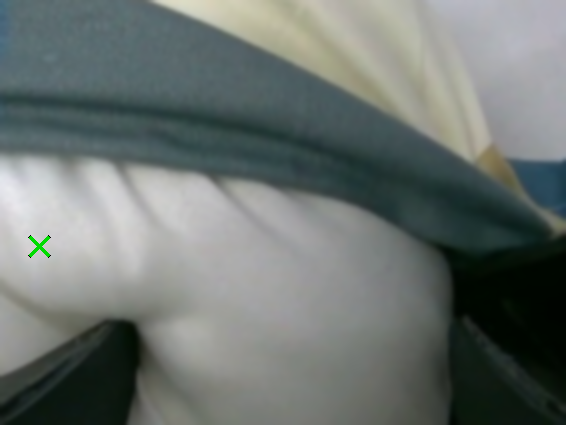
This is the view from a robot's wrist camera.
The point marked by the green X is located 6 cm from the end effector's fingertips.
